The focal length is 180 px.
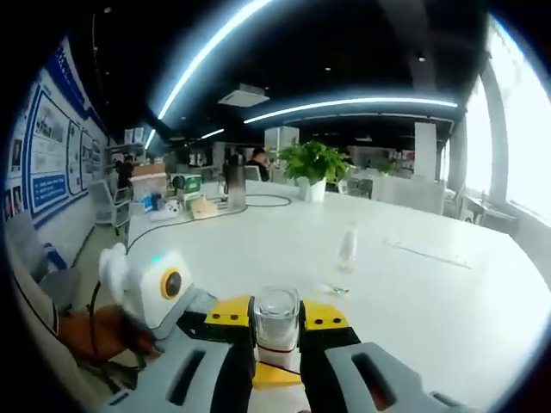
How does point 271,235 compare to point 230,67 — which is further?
point 230,67

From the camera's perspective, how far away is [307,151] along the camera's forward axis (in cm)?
83.2

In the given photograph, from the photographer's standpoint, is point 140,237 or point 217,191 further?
point 217,191

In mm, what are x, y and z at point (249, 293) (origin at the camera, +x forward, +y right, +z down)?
(268, -53, 131)

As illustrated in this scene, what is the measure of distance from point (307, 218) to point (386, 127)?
517.9 cm

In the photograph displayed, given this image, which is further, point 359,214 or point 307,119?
point 307,119

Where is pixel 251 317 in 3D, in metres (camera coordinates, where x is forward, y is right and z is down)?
(0.084, -0.016, 0.055)

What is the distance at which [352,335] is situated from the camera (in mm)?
63

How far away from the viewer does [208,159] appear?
5073 millimetres

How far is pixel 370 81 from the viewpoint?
2346mm

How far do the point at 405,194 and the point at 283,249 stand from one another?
100.2 cm

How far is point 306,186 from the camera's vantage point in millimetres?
922

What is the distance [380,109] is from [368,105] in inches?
14.73

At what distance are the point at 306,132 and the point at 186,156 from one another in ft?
12.30

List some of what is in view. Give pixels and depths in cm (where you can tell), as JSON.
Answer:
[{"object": "clear cover", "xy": [276, 311]}, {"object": "small bottle", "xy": [345, 254], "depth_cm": 25.7}, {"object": "potted plant", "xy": [315, 166], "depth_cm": 83.0}]

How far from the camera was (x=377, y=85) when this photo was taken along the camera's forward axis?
2416 mm

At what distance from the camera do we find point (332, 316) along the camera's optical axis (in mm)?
80

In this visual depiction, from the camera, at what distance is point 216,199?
96.5 cm
